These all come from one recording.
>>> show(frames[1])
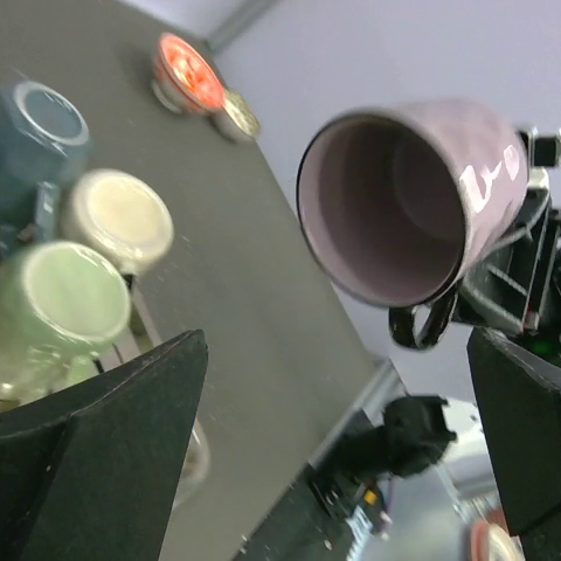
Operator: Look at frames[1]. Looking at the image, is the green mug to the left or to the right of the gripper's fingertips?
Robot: left
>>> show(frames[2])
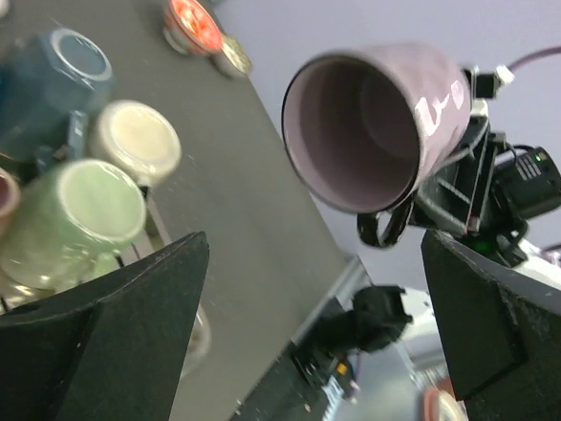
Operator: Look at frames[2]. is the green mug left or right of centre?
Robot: left
